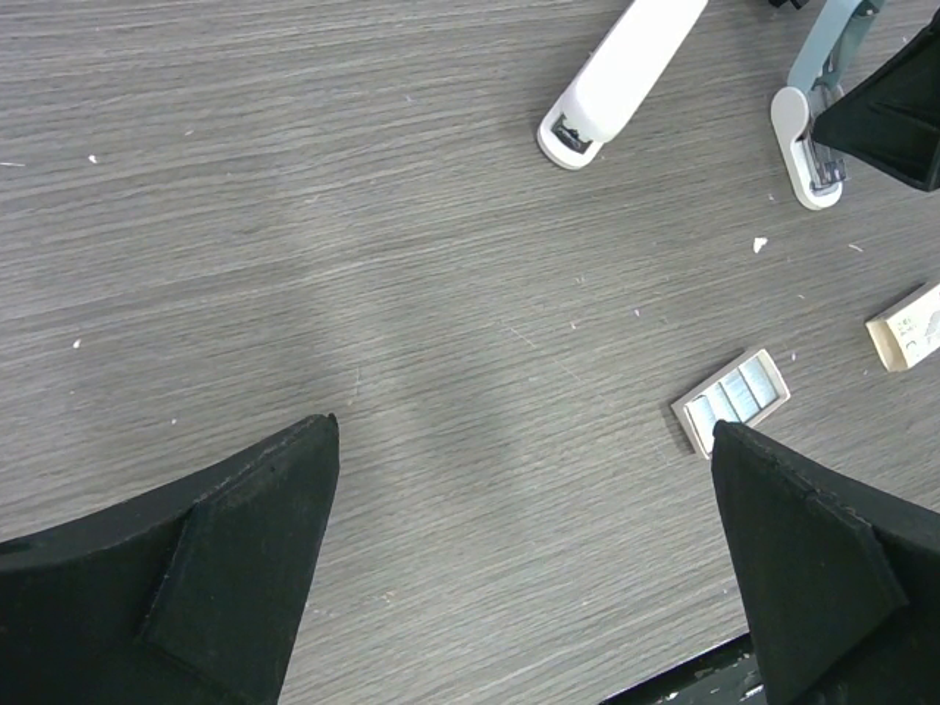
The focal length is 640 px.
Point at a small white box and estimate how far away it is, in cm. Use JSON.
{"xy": [912, 329], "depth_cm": 34.7}
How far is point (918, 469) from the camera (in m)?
0.362
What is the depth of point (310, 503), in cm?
13.0
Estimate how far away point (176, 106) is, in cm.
25.6
